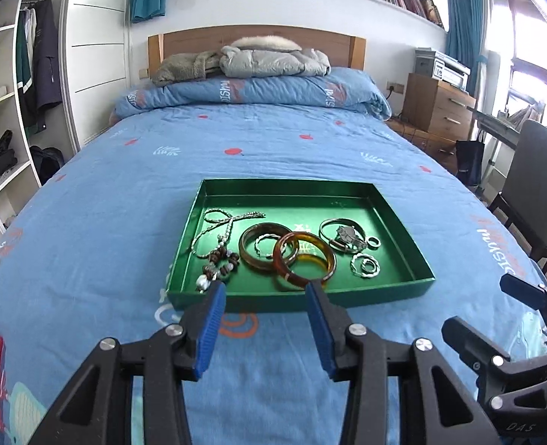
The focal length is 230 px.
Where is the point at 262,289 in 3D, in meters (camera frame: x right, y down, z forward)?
(-0.012, 0.073, 0.244)

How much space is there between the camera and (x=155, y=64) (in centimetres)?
121.5

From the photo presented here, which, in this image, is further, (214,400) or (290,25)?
(290,25)

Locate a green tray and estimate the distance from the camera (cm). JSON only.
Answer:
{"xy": [400, 252], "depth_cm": 29.6}

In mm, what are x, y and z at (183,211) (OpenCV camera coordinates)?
(-142, -18, 345)

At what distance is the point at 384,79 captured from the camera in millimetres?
1430

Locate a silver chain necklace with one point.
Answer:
[223, 219]

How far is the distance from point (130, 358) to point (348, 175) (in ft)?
1.647

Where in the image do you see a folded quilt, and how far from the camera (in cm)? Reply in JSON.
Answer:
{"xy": [253, 89], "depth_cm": 101.7}

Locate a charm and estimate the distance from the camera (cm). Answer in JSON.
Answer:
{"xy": [344, 234], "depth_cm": 30.2}

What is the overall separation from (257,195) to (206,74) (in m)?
0.998

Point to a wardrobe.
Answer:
[8,102]

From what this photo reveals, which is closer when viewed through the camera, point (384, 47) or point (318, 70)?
point (318, 70)

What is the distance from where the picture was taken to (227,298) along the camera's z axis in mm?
203

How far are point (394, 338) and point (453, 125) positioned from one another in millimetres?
1870

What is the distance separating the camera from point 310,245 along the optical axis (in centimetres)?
30.0

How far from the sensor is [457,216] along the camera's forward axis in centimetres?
39.4

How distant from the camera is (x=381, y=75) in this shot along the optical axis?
1409mm

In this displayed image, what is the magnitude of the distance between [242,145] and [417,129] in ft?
4.613

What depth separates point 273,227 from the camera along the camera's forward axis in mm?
311

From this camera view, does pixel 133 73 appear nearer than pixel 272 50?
No

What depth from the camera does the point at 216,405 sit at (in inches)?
5.82

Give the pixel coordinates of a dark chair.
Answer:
(529, 181)
